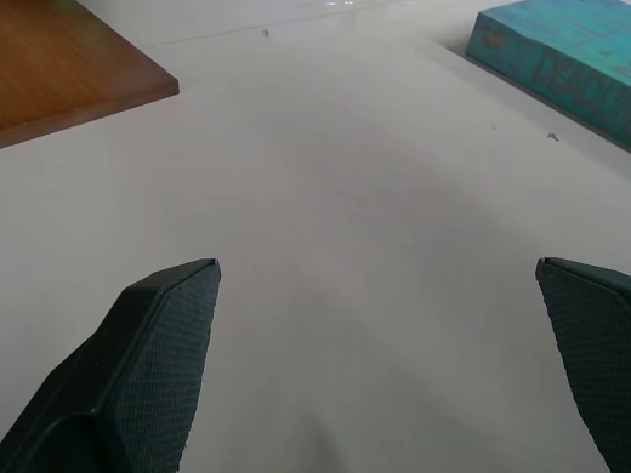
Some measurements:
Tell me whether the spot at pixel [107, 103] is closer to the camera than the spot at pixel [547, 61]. yes
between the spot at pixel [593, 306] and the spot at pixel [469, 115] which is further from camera spot at pixel [469, 115]
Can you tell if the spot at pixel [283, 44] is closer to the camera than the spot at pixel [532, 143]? no
